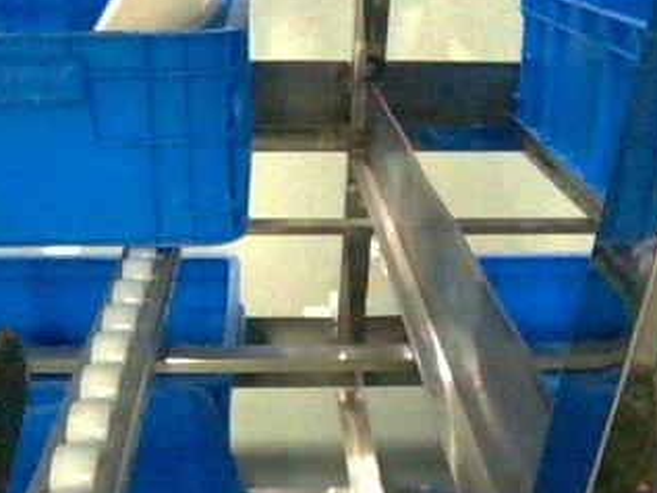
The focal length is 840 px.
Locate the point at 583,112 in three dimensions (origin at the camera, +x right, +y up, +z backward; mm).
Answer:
(252, 133, -828)

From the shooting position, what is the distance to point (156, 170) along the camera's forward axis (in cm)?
60.2

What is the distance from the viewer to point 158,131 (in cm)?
58.6

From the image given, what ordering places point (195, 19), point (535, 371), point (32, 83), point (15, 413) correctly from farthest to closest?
point (195, 19) → point (32, 83) → point (535, 371) → point (15, 413)

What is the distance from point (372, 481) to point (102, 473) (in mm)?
714

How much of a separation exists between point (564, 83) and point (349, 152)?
0.25 metres

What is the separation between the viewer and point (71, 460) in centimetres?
42.1

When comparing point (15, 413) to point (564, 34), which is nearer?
point (15, 413)

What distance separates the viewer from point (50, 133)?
0.58 metres

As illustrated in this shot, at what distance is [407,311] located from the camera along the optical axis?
2.176 ft

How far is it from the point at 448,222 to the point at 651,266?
0.37 m

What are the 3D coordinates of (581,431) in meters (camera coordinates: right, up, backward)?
(0.082, -0.060, -0.281)

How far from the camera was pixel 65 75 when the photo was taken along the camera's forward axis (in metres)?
0.56

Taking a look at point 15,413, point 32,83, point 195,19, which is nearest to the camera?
point 15,413

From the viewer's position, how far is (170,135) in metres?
0.59

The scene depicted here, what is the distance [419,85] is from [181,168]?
1.565 ft

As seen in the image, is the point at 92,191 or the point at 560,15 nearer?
the point at 92,191

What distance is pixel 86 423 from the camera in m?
0.45

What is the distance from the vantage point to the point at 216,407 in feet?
3.35

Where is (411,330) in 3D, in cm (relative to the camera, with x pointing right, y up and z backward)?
(6.2, -6.3, -64.7)

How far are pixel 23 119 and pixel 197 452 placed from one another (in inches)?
21.16

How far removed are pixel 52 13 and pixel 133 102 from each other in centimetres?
41.8
